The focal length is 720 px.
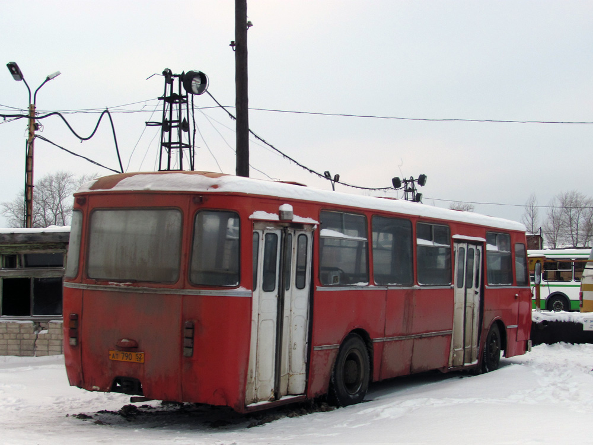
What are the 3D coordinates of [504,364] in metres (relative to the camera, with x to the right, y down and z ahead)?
(4.28, 2.92, 14.78)

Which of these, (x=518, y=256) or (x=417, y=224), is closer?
(x=417, y=224)

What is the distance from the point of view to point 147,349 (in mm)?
7699

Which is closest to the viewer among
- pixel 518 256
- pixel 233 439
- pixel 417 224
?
pixel 233 439

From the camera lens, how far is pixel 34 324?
1467 centimetres

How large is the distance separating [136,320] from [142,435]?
120 centimetres

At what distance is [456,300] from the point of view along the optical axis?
1220cm

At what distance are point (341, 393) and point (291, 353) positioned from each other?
1.23 meters

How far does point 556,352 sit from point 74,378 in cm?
1212

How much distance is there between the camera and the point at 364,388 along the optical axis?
9773 mm

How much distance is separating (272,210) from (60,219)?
2943 inches

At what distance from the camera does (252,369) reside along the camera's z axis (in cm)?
779

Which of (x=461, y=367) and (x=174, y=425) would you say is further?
(x=461, y=367)

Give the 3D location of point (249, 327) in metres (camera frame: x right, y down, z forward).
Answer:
(-0.51, 1.13, 7.73)

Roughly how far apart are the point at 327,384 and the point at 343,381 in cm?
36

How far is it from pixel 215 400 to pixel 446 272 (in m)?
5.62

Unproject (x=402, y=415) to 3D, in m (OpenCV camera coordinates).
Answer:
(1.20, 2.18, 8.12)

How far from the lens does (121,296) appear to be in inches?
310

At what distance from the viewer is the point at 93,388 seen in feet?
26.3

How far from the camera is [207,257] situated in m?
7.66

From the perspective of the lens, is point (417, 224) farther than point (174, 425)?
Yes

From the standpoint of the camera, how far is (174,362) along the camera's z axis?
7562 millimetres

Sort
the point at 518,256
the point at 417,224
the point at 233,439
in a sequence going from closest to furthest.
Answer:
the point at 233,439, the point at 417,224, the point at 518,256
